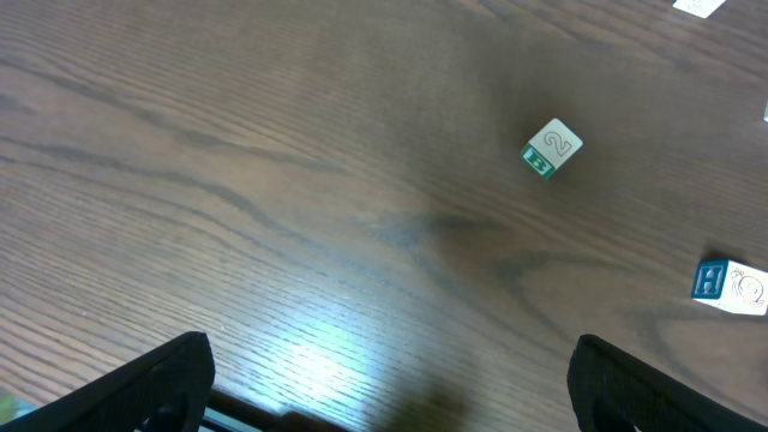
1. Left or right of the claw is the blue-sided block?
That's right.
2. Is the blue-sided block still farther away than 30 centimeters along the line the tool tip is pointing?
no
